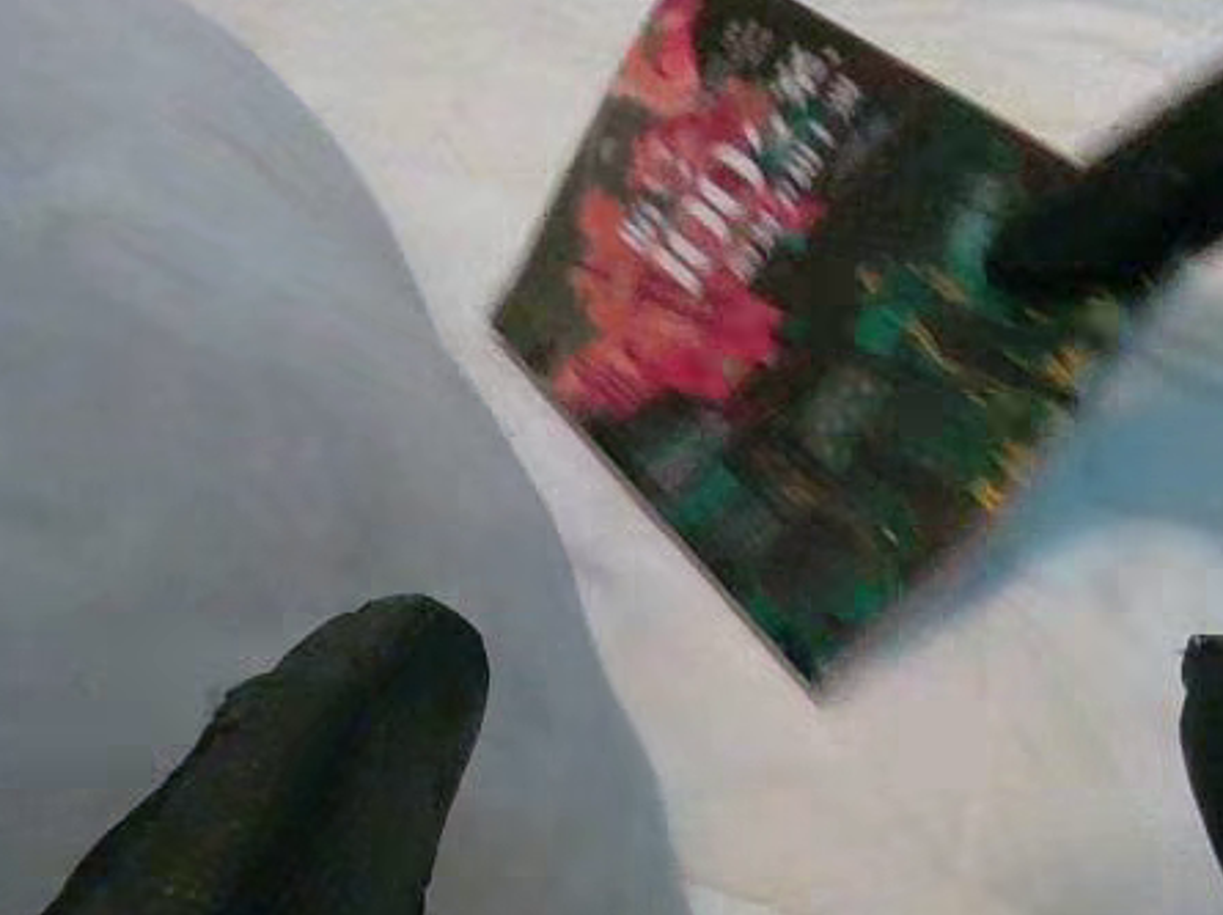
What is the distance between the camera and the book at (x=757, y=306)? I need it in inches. Roughly 12.9 inches.
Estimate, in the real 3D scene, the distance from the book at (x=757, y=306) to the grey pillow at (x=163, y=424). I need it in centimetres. Roughly 17.5 centimetres.
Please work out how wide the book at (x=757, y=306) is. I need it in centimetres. Roughly 14.4 centimetres.
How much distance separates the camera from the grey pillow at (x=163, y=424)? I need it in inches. Roughly 8.0 inches.
